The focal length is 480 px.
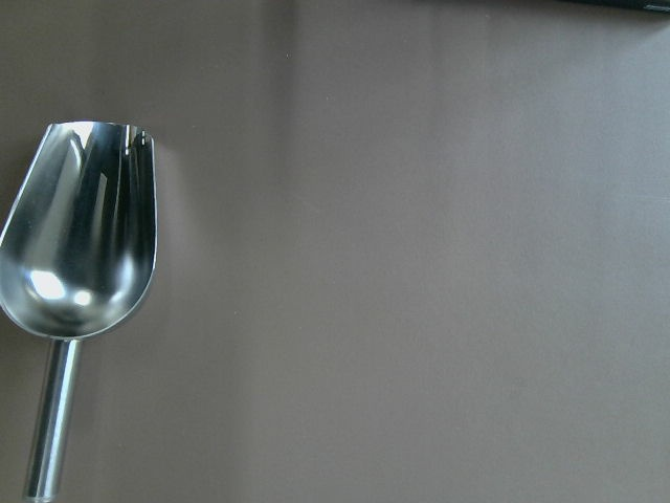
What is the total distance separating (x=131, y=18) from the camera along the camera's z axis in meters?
0.34

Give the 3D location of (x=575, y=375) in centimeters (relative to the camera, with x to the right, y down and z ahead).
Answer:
(17.1, 9.0, 34.6)

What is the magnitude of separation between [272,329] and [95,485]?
0.532 ft

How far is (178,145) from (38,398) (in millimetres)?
200

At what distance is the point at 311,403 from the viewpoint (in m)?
0.34

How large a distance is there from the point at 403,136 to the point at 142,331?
228 millimetres

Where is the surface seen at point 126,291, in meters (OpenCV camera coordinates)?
(-0.137, 0.027, 0.316)

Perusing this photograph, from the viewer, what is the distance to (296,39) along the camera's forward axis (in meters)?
0.34

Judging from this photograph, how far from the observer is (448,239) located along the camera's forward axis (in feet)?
1.13

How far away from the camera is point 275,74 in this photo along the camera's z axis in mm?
342

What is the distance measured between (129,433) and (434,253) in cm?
24.7

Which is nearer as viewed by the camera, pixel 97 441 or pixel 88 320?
pixel 88 320

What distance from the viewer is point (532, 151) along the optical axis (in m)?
0.35

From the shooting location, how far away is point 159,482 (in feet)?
1.10

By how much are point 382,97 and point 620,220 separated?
19.3 cm

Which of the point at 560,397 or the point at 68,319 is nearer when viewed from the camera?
the point at 68,319

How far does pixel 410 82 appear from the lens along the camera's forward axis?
346mm

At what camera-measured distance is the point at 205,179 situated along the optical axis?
33.9 cm

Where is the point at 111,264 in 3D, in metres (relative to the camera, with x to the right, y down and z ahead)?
(-0.147, 0.010, 0.317)

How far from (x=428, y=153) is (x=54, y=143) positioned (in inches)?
9.96

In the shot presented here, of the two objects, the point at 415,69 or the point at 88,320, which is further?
the point at 415,69
